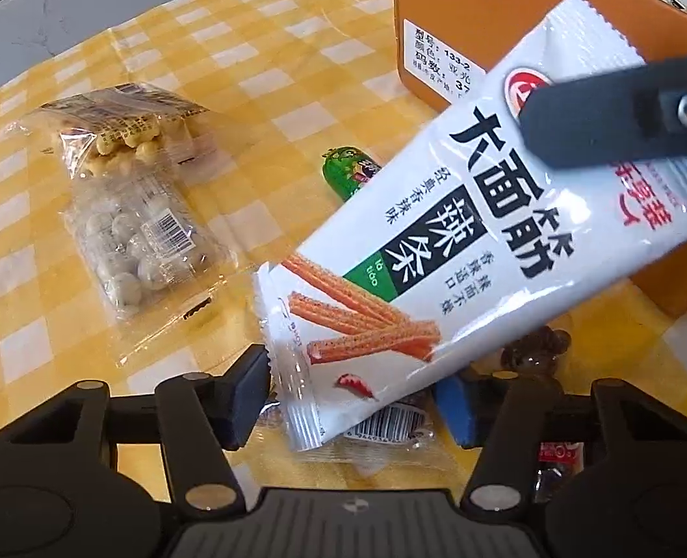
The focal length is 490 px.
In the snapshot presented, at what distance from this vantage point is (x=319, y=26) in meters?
0.331

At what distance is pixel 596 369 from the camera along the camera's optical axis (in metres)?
0.161

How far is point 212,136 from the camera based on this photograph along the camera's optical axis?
26.2 centimetres

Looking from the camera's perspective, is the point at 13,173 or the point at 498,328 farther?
the point at 13,173

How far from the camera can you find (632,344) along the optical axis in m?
0.164

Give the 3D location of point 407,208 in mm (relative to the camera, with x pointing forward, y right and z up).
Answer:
(116, 15, 17)

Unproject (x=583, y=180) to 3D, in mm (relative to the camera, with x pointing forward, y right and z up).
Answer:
(88, 49, 19)

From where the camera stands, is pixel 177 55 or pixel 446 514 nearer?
pixel 446 514

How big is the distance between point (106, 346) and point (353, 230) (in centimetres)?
12.7

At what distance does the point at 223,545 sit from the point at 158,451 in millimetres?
122

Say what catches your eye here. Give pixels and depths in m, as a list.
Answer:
- white spicy-strip snack packet [470, 223]: 0.106 m
- small green packet [349, 171]: 0.206 m
- barcode [392, 431]: 0.141 m
- yellow checked tablecloth [28, 327]: 0.196 m

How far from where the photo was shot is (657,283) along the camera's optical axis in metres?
0.166

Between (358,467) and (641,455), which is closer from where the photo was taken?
(641,455)

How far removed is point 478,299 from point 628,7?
11.1 cm

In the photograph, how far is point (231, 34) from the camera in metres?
0.339

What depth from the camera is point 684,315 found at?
166 millimetres

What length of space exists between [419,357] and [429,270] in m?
0.021

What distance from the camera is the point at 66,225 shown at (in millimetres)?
222
